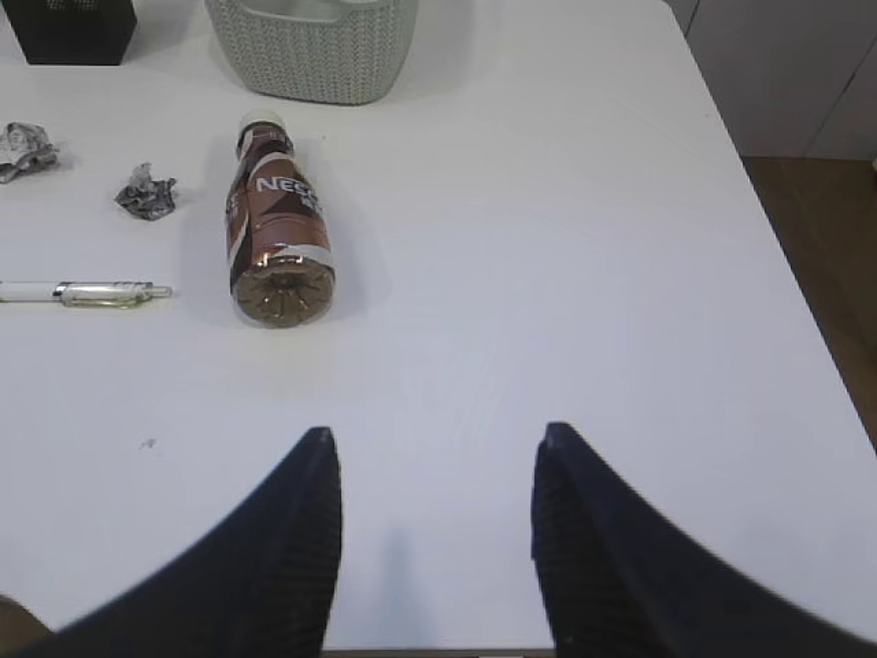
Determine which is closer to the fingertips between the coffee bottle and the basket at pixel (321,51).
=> the coffee bottle
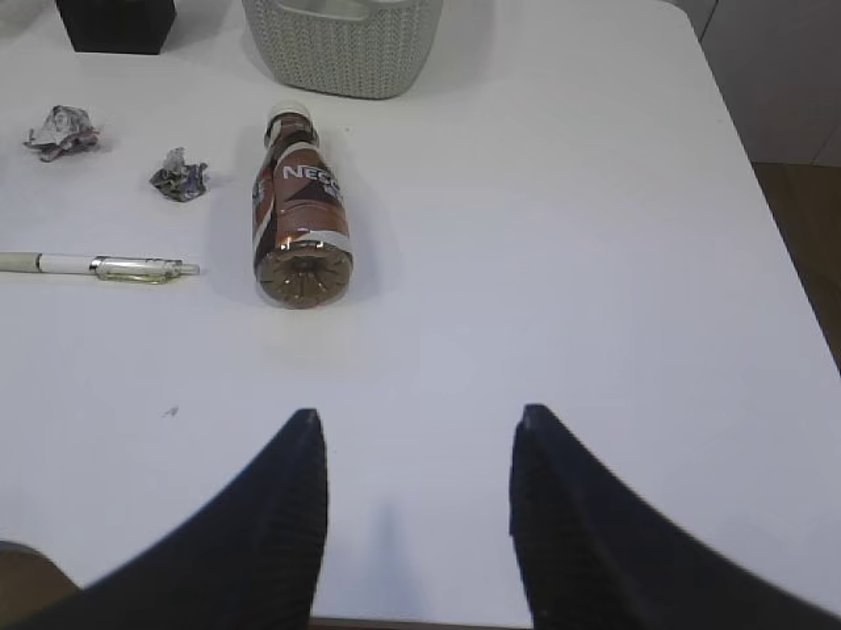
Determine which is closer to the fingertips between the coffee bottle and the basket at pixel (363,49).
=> the coffee bottle
